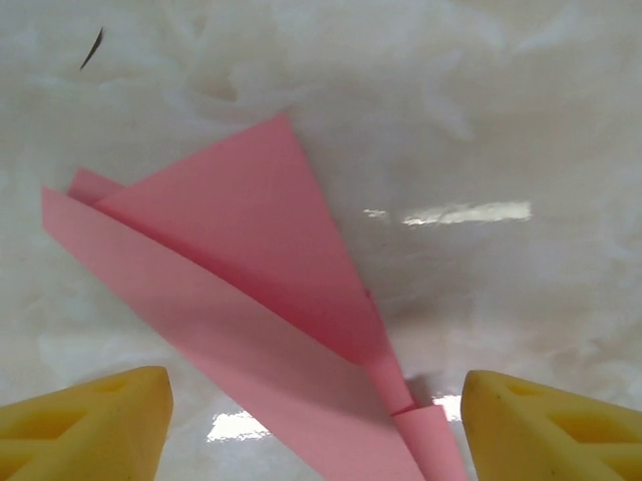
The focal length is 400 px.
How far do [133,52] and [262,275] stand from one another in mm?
74

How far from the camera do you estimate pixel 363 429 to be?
0.124 metres

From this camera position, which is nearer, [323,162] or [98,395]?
[98,395]

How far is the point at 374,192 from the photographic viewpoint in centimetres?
11.9

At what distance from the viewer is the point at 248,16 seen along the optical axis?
4.38 inches

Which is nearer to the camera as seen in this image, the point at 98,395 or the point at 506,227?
the point at 98,395

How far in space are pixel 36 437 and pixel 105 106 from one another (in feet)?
0.285

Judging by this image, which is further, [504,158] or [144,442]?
[504,158]

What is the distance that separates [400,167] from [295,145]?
3.2 cm

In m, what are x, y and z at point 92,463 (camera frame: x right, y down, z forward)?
(-0.036, 0.036, 0.063)

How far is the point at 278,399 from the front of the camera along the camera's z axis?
12.3 cm

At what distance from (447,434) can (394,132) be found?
9.8 centimetres

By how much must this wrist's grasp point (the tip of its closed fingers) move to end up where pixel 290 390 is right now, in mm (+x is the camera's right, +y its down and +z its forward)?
(-8, 11, 29)

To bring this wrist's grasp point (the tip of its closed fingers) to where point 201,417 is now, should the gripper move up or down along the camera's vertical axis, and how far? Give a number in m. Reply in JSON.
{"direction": "down", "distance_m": 0.022}

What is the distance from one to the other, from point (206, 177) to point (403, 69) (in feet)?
0.216

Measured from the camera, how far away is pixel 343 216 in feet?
0.392

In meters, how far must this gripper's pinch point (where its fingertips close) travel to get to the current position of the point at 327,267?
0.038

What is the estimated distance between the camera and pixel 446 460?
129mm

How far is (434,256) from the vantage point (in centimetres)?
12.2

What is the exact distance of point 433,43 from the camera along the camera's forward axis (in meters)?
0.113

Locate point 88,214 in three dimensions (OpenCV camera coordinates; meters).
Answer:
(-0.067, -0.009, 0.116)

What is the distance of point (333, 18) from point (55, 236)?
105 millimetres

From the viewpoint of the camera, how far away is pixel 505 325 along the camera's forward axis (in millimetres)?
125

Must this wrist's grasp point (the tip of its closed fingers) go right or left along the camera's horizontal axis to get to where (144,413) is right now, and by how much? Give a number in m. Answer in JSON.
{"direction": "left", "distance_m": 0.036}

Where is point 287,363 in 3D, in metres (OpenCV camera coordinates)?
(-0.008, 0.037, 0.122)
